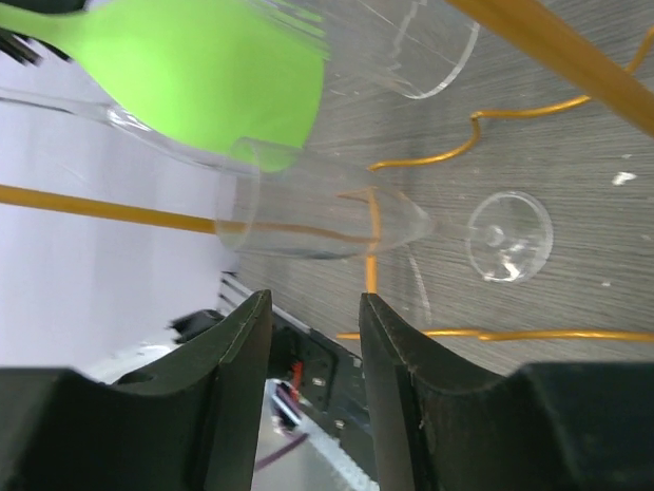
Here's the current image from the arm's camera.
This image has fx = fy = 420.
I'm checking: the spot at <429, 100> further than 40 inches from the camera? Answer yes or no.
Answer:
no
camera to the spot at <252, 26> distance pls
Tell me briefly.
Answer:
7.7 inches or so.
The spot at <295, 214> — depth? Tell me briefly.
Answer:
Around 7.5 inches.
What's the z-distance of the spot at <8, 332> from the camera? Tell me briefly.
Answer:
Somewhere near 24.8 inches.
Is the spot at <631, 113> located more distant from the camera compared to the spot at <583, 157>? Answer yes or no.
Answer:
no
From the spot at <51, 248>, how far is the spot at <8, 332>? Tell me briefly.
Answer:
About 5.7 inches apart.
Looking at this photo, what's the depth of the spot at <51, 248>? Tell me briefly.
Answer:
Estimated at 25.4 inches.
